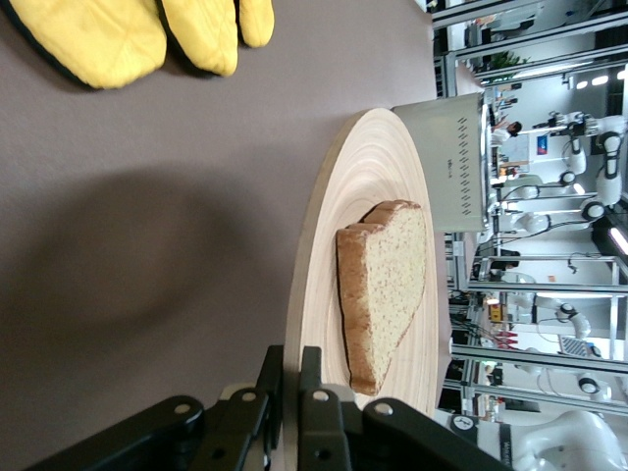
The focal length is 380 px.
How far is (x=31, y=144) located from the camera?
0.185 meters

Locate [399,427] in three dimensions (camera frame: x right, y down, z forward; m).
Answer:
(0.022, 0.050, 0.102)

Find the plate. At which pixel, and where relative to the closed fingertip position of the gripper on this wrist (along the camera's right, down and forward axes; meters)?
[362,187], offset (0.037, -0.093, 0.063)

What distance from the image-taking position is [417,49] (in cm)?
102.8

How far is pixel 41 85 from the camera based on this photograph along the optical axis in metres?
0.190

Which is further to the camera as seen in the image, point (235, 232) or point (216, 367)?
point (235, 232)

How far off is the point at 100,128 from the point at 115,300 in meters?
0.101

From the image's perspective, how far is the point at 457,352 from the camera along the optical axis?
1.517 meters

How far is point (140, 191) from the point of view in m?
0.240

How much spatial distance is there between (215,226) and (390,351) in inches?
6.41

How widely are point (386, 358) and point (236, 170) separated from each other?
0.648ft

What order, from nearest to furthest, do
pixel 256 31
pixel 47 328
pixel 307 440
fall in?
pixel 307 440
pixel 47 328
pixel 256 31

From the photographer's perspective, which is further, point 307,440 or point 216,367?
point 216,367

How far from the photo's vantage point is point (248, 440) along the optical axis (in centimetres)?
9.1

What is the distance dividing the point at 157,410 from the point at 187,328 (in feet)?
0.561

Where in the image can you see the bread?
[388, 275]

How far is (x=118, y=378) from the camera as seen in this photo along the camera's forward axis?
0.223 m

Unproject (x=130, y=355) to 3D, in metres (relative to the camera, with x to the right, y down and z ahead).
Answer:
(-0.114, 0.071, 0.230)

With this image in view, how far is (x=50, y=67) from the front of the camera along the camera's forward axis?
0.636 ft
